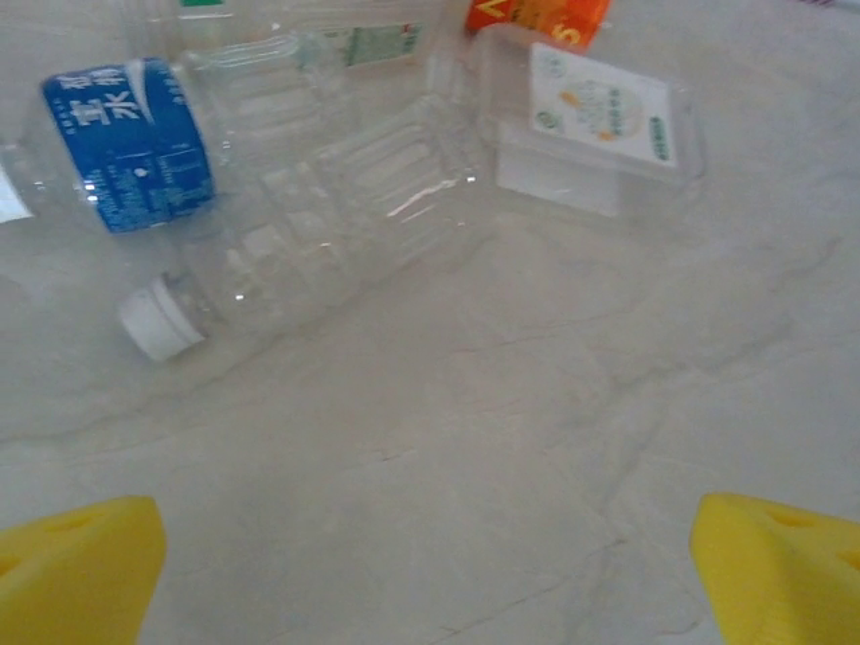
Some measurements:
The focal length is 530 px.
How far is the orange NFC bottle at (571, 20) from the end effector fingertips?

Roughly 12.4 inches.

